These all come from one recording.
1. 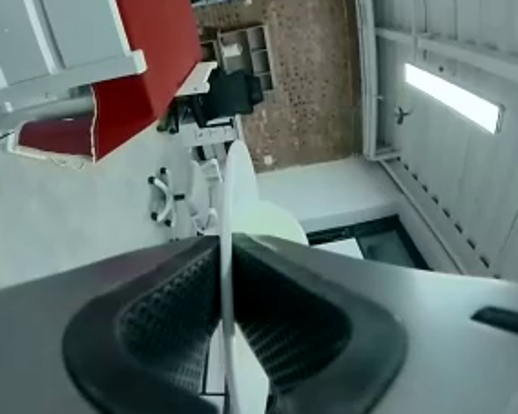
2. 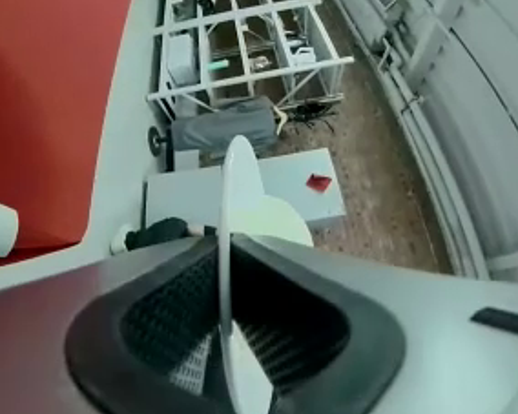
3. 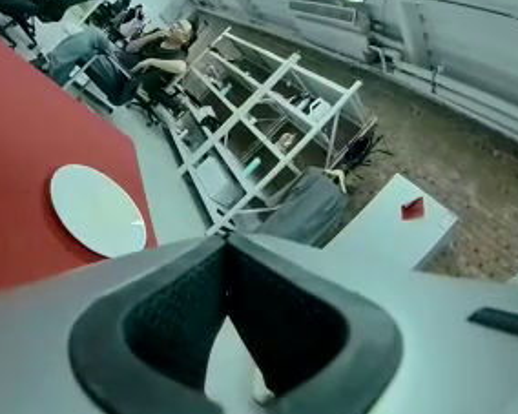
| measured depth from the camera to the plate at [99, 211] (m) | 0.29 |
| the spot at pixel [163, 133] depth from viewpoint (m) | 3.19 |
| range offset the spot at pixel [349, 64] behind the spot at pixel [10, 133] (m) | 2.55 |
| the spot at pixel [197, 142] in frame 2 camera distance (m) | 2.04 |
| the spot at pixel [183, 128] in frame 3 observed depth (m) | 3.28 |
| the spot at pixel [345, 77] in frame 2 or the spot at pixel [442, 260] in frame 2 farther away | spot at pixel [345, 77] in frame 2 |
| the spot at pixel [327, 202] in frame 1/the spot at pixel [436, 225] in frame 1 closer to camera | spot at pixel [436, 225] in frame 1 |
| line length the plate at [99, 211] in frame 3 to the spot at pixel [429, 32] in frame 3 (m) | 2.64 |
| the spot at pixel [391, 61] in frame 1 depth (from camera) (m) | 2.73 |
